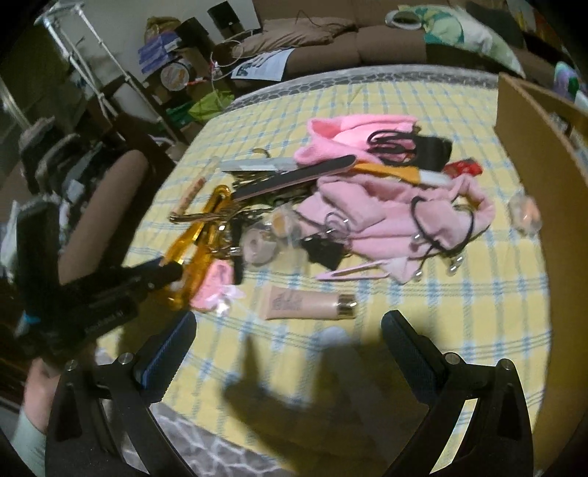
### Less than 20 cm from the camera: is that where the spot at [359, 390] is?
yep

### Point to a gold cap.
[347, 306]

### i need the depth for the spot at [234, 186]
Measure in cm.
27.0

